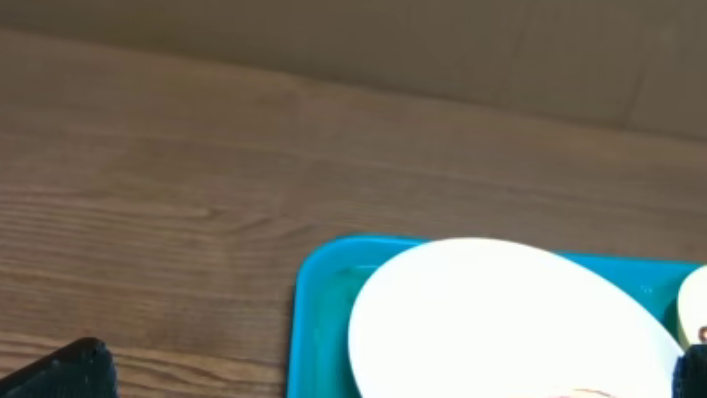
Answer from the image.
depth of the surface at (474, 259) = 36.0 centimetres
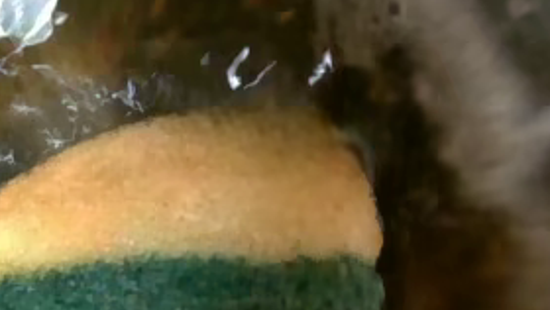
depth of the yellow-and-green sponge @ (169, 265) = 7.3 centimetres
